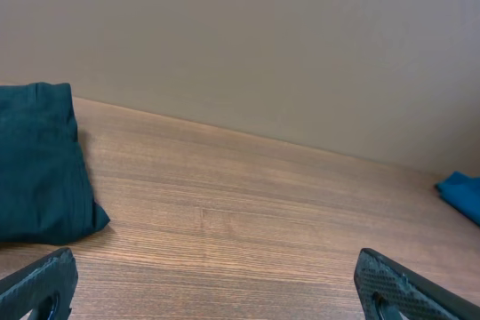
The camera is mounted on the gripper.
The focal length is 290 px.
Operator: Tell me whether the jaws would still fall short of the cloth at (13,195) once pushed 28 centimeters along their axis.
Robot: No
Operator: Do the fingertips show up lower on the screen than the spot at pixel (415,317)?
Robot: No
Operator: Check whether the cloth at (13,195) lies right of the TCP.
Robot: No
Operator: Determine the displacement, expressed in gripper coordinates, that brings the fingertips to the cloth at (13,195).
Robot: Left: 18.0 centimeters, down: 6.6 centimeters and forward: 14.2 centimeters
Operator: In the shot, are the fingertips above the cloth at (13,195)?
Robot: No
